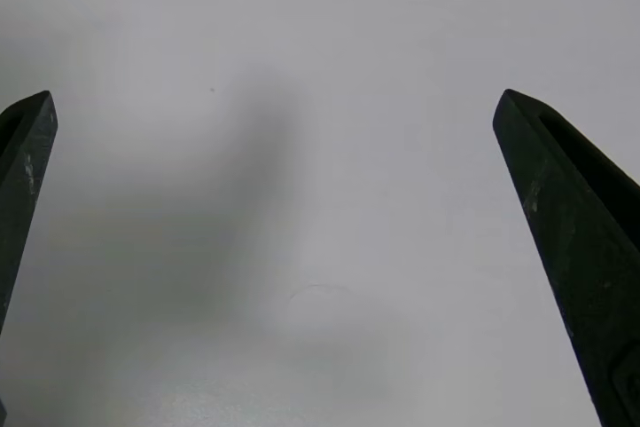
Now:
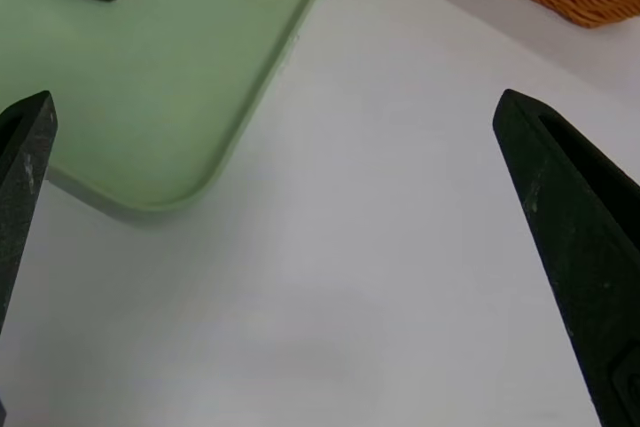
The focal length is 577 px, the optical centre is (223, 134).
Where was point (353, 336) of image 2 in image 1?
[335, 103]
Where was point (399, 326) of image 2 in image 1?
[385, 98]
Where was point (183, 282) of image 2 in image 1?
[142, 25]
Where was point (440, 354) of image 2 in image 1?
[428, 131]
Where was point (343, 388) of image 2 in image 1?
[323, 154]
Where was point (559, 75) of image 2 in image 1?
out of view
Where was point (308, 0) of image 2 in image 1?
out of view
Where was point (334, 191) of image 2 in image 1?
out of view
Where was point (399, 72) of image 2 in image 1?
out of view
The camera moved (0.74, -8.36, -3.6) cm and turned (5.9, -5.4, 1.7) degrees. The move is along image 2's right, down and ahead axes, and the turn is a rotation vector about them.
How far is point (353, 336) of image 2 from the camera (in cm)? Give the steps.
Same point in image 1: (335, 103)
Lens distortion: small
Corrected for the turn = (335, 103) rotated by (-5.9, 5.4, -1.7) degrees = (393, 158)
Shift in y = 158 - 336 = -178 px
Pixels from centre = 158 - 134 = 24 px
Depth = (focal length · move down - pixels from centre · move ahead) / shift = (577 · (-8.36) - 24 · (-3.6)) / (-178) = (-4823.72 - (-86.4)) / (-178) = -4737.32 / (-178) = 26.6 cm
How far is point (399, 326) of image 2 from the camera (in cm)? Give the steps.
Same point in image 1: (385, 98)
Lens distortion: small
Corrected for the turn = (385, 98) rotated by (-5.9, 5.4, -1.7) degrees = (445, 152)
Shift in y = 152 - 326 = -174 px
Pixels from centre = 152 - 134 = 18 px
Depth = (focal length · move down - pixels from centre · move ahead) / shift = (577 · (-8.36) - 18 · (-3.6)) / (-174) = (-4823.72 - (-64.8)) / (-174) = -4758.92 / (-174) = 27.4 cm
